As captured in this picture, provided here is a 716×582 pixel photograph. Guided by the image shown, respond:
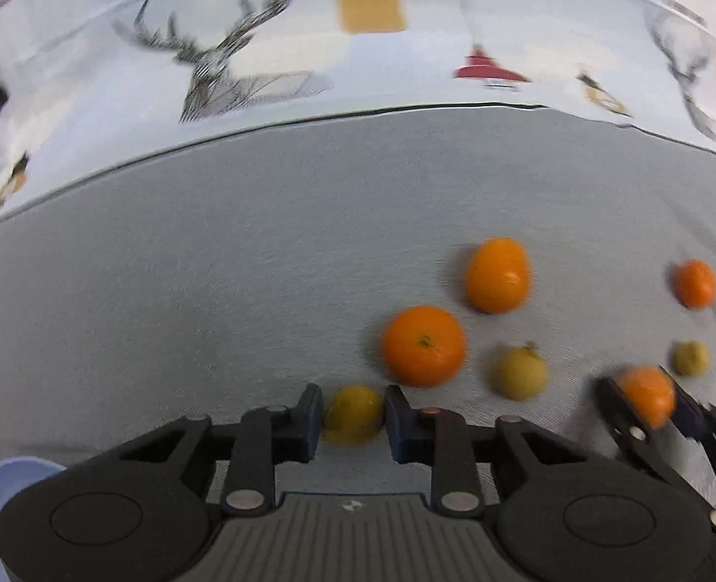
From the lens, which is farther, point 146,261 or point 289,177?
point 289,177

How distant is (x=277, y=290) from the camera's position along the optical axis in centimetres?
18.6

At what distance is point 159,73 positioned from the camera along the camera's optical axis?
264mm

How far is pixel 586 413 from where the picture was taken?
6.26 inches

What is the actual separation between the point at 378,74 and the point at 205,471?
29.6 centimetres

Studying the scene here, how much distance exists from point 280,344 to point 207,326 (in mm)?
41

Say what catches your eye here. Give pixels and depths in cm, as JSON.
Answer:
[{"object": "grey worktop", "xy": [217, 296], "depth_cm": 18.4}, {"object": "small yellow fruit", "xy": [353, 413], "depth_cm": 13.6}]

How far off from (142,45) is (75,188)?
0.164 meters

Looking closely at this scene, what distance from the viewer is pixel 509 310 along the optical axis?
173mm

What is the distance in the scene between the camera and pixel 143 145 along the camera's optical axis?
234mm

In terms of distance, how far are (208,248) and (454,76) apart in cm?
24.4

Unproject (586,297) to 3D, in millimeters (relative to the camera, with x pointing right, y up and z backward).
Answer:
(135, -2, -186)

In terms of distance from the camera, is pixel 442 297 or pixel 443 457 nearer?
pixel 443 457

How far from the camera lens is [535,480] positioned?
0.061 metres

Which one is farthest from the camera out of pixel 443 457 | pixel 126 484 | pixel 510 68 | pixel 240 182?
pixel 510 68

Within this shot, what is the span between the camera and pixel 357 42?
0.910 feet

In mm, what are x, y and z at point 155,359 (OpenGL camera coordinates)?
(-107, -35, -169)

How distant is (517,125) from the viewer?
0.244 meters
